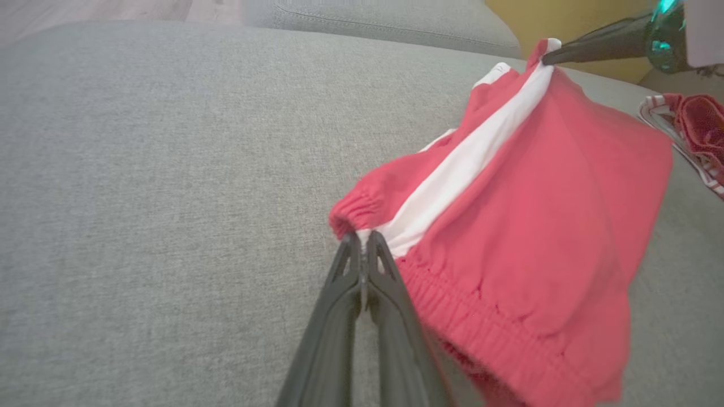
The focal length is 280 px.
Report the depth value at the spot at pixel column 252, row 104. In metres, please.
0.195
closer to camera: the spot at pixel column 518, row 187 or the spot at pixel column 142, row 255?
spot at pixel column 142, row 255
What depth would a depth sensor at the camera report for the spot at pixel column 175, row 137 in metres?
0.165
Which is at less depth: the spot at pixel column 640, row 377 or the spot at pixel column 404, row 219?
spot at pixel column 404, row 219
